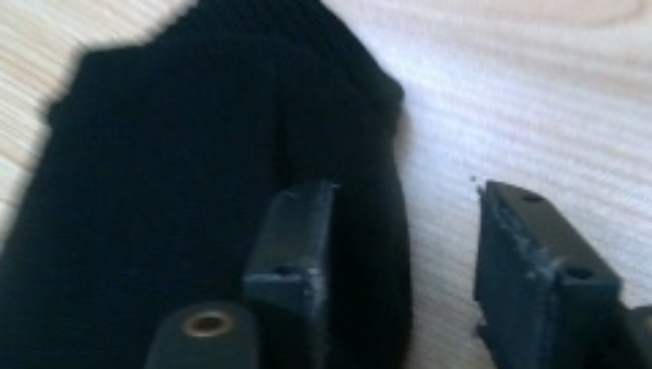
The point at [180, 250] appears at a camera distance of 11.0 centimetres.
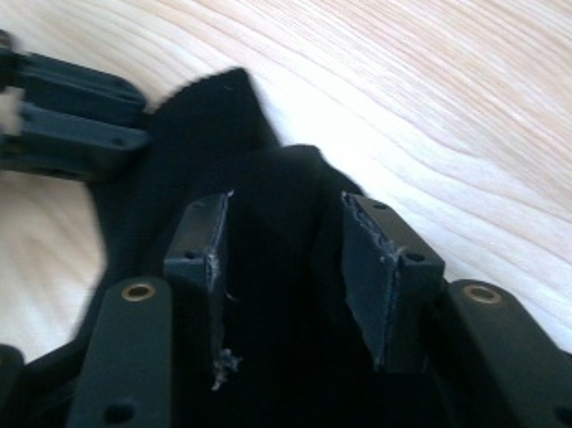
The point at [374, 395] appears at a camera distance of 9.7 centimetres.
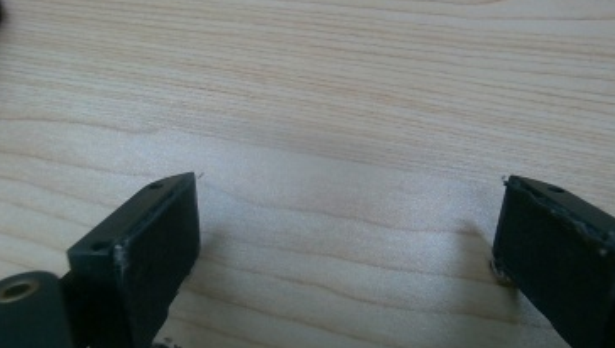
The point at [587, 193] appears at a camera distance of 10.8 centimetres.
